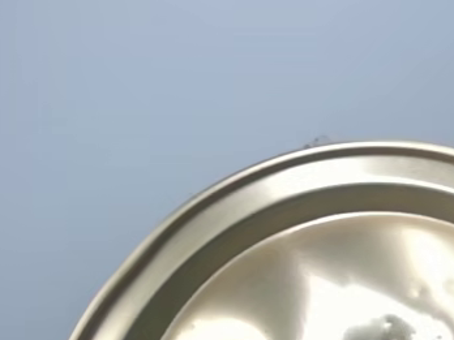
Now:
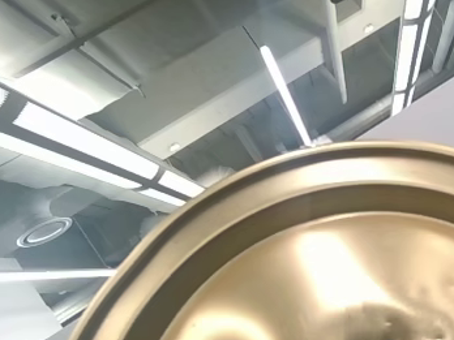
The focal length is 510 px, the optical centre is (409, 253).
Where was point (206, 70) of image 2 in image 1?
out of view
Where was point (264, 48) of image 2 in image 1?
out of view
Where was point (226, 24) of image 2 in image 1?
out of view
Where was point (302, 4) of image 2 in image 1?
out of view
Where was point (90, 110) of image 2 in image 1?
out of view
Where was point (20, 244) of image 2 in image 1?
out of view
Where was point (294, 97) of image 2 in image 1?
out of view
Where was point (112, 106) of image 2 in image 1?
out of view
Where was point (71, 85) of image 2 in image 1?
out of view
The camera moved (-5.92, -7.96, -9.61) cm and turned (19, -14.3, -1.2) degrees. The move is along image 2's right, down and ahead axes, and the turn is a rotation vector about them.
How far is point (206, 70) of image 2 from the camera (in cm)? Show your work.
Same point in image 1: out of view, so can't triangulate
Depth by eye ≈ 225.9 cm
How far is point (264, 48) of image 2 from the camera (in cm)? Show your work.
Same point in image 1: out of view, so can't triangulate
Depth by eye ≈ 233.2 cm
